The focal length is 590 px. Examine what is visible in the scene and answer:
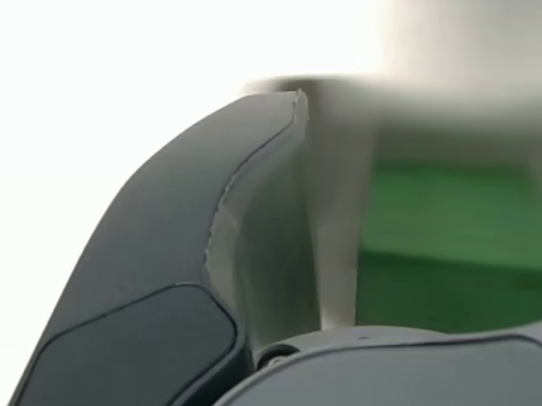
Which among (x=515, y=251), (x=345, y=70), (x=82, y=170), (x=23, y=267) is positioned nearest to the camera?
(x=515, y=251)

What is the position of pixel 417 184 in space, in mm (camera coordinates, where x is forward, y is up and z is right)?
(137, 5, 35)

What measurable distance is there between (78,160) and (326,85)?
0.258 feet

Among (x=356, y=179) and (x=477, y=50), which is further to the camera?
(x=356, y=179)

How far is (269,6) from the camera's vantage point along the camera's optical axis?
13.5 cm

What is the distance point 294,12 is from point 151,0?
0.118ft

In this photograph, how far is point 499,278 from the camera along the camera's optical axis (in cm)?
11.6

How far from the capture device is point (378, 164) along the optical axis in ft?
0.477

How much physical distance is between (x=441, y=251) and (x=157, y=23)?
8.8 centimetres

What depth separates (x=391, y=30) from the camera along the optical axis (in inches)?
5.19

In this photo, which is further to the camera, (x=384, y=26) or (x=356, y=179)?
(x=356, y=179)

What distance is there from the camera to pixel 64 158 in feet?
0.574

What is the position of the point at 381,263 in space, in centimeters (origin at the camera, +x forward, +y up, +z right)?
(12.0, -1.2, 2.3)

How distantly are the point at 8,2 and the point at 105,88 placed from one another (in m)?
0.033

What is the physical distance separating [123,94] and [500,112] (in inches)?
3.86

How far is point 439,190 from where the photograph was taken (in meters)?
0.134

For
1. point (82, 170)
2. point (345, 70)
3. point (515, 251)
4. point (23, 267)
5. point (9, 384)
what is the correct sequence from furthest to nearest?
point (9, 384) > point (23, 267) > point (82, 170) > point (345, 70) > point (515, 251)

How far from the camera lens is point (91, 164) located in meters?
0.174

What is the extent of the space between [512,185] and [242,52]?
7.3 centimetres

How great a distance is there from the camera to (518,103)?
0.441ft

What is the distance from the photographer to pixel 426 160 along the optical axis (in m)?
0.148

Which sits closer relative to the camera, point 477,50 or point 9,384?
point 477,50

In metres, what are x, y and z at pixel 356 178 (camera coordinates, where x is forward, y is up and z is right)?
(0.156, 0.007, 0.023)
